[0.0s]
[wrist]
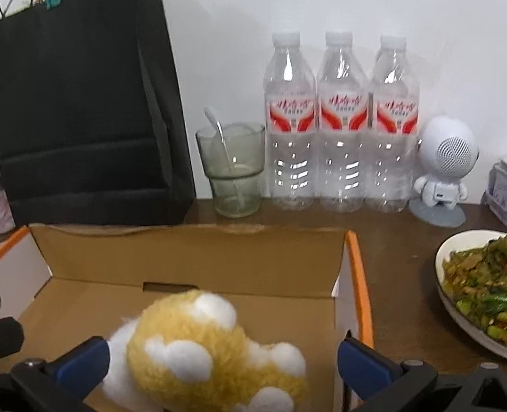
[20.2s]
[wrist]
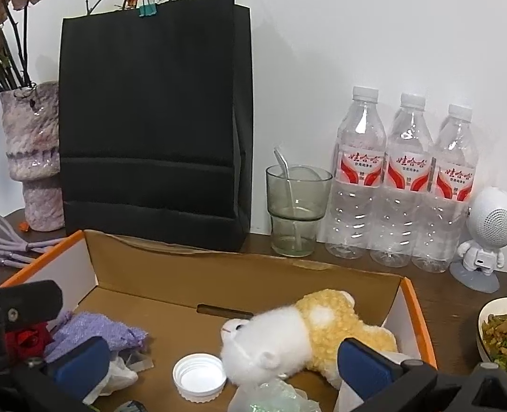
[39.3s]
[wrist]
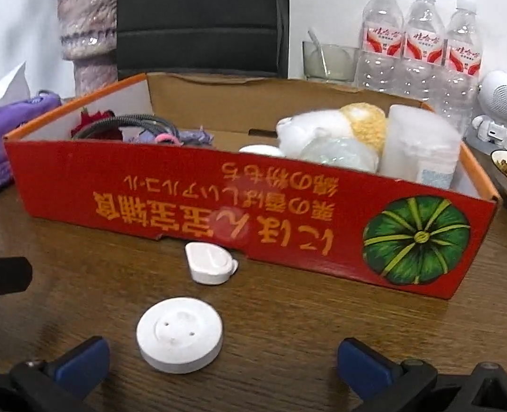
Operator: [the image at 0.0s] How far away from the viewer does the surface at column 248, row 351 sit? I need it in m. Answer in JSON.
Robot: {"value_m": 0.164}
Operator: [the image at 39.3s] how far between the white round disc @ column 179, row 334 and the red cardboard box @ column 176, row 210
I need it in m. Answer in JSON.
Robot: {"value_m": 0.078}
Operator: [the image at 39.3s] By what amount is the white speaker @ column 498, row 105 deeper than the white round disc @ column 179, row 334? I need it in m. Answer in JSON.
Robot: {"value_m": 0.265}
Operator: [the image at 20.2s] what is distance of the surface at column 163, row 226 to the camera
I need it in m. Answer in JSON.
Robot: {"value_m": 0.433}
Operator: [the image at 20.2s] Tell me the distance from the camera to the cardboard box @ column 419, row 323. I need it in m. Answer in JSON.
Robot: {"value_m": 0.222}
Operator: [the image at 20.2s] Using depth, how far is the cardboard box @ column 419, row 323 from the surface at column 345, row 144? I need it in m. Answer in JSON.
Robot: {"value_m": 0.252}
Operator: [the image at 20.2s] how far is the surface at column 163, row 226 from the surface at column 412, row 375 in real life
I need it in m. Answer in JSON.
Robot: {"value_m": 0.390}
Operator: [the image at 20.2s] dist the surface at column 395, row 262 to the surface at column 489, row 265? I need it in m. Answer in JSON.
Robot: {"value_m": 0.144}
